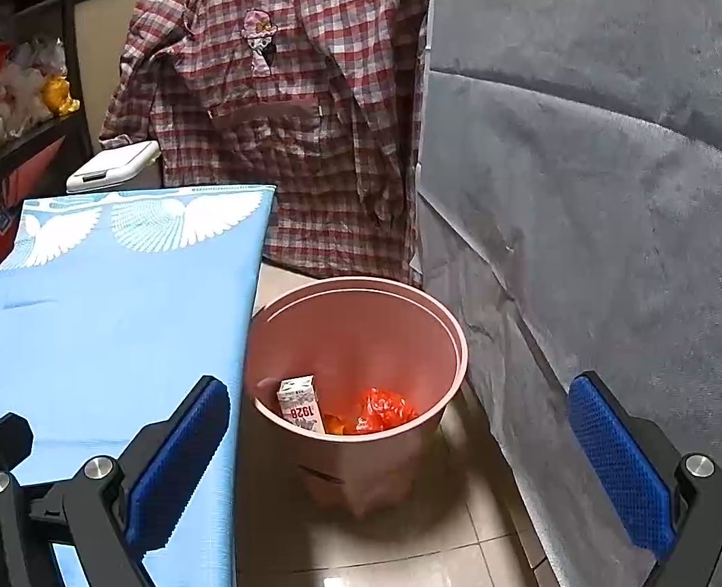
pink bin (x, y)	<397, 465>
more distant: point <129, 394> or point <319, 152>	Point <319, 152>.
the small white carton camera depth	51.7 centimetres.
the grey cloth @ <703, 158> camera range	13.3 centimetres.
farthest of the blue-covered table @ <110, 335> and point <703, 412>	The blue-covered table @ <110, 335>.
